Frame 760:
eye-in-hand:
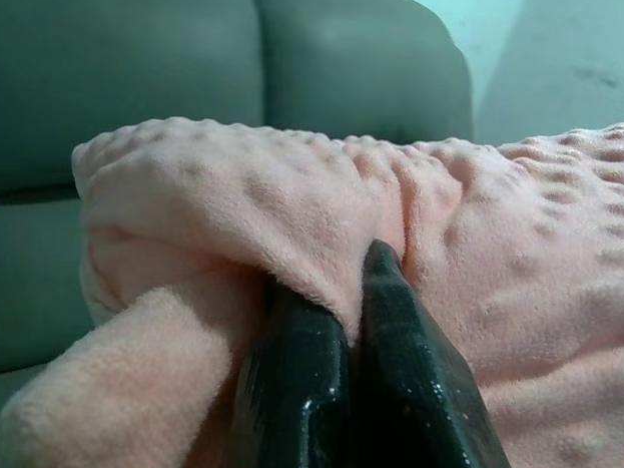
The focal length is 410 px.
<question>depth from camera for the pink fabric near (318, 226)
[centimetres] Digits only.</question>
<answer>7.4</answer>
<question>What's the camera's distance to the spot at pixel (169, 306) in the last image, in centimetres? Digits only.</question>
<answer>7.1</answer>
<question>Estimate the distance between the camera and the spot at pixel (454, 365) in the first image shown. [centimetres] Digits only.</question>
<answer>6.1</answer>
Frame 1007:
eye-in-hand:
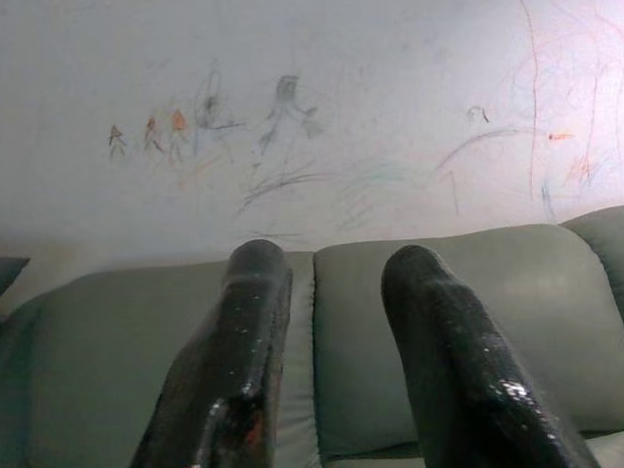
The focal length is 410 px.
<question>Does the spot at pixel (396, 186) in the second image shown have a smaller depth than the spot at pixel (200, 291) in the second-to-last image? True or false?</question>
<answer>False</answer>
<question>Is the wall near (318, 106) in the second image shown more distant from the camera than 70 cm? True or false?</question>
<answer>True</answer>
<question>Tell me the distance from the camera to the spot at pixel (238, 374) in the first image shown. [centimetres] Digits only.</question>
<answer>6.9</answer>
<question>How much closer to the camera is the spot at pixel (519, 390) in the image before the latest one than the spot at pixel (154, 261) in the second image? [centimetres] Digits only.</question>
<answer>86.3</answer>
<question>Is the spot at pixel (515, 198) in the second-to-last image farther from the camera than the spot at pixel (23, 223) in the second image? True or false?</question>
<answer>False</answer>
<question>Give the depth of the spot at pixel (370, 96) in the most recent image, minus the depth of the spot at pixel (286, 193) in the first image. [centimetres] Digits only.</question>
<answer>83.2</answer>
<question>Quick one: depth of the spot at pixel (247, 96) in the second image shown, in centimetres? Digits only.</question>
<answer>92.5</answer>
